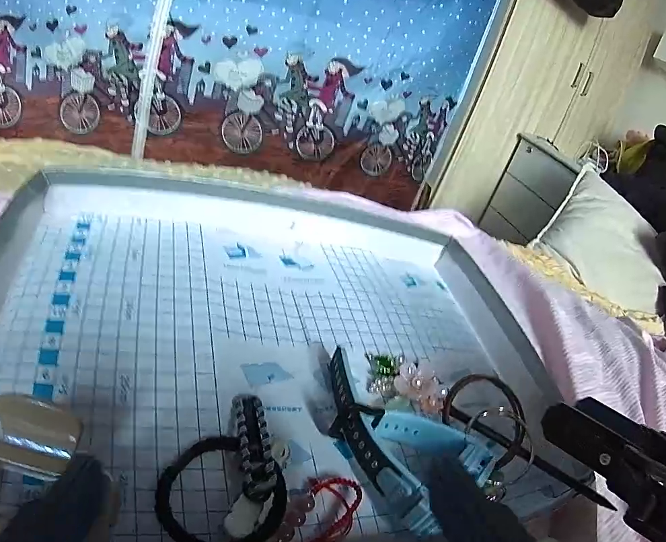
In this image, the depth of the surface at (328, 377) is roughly 8.9 in.
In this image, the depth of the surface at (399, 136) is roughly 41.2 in.
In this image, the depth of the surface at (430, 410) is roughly 8.5 in.
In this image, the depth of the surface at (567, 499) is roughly 7.4 in.
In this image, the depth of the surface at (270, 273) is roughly 10.9 in.
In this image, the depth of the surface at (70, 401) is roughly 5.8 in.
